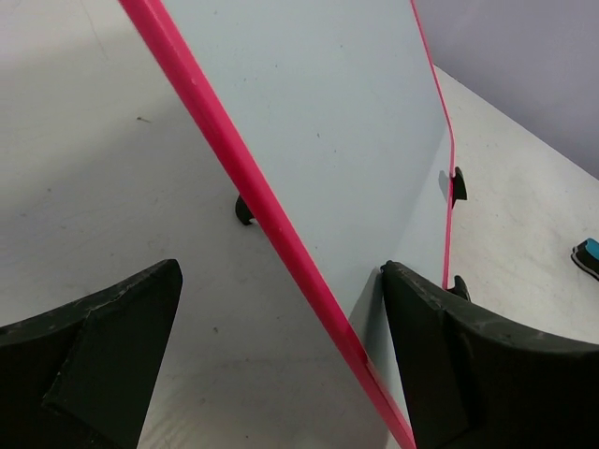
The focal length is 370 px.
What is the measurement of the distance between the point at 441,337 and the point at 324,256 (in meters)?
0.042

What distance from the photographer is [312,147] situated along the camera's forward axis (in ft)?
0.417

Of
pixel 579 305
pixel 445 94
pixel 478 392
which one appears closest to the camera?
pixel 478 392

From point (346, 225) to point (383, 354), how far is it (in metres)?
0.051

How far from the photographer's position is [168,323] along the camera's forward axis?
13.8 cm

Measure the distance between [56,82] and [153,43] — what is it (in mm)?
216

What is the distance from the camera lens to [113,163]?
22.4 cm

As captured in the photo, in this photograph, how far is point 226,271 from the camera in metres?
0.209

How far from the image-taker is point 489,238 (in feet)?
1.148

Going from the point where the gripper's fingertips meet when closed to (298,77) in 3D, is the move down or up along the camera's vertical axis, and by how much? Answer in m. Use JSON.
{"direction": "up", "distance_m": 0.070}

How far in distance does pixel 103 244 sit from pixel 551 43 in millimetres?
754

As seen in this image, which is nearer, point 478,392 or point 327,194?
point 478,392

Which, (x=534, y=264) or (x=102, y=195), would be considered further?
(x=534, y=264)

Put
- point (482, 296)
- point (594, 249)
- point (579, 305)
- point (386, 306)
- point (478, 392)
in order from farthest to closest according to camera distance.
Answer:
point (594, 249) > point (579, 305) > point (482, 296) > point (386, 306) > point (478, 392)

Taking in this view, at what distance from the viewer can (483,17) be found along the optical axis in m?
0.644

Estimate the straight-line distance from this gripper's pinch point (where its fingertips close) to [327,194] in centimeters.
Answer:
3.9

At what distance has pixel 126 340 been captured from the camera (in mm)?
105

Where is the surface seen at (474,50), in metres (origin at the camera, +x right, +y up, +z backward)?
(0.338, 0.328, -0.673)

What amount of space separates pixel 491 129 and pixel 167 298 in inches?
22.70

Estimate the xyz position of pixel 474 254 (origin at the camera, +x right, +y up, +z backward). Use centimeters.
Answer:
(16.1, -2.4, -32.3)

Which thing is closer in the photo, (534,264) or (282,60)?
(282,60)

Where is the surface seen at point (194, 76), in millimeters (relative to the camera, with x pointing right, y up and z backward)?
(-24, 36, -87)

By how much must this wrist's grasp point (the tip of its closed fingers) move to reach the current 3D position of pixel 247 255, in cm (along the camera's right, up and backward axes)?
(-2.2, 0.0, -7.3)

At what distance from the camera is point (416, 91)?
27.8cm

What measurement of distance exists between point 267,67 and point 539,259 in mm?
368

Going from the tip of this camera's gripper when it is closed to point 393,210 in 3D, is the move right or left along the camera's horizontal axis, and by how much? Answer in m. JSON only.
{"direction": "right", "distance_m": 0.055}

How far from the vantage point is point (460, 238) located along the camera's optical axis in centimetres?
33.0
